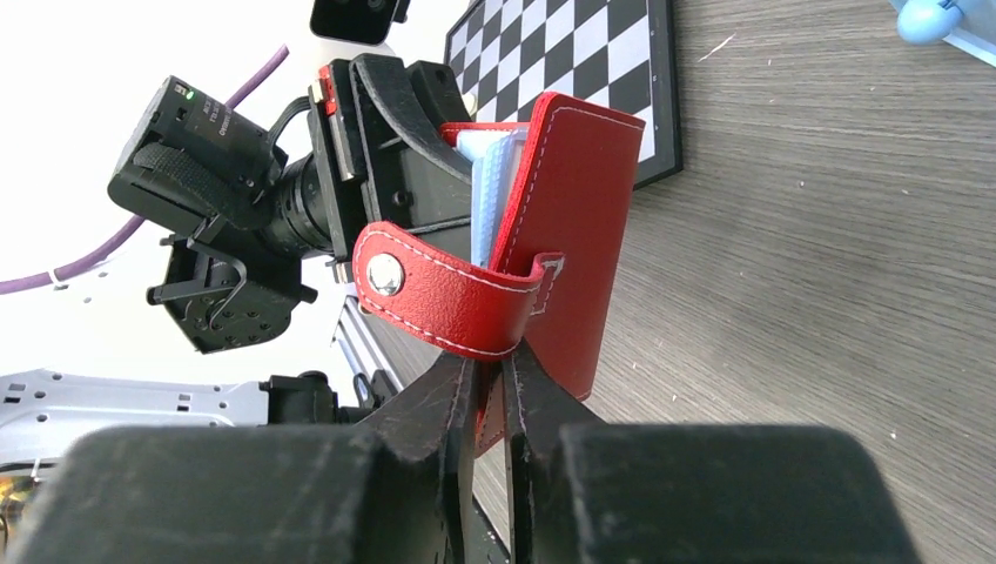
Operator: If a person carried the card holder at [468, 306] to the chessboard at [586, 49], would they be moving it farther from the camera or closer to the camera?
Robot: farther
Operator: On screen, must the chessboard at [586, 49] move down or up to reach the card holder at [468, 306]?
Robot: down
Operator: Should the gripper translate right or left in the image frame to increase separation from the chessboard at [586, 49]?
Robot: left
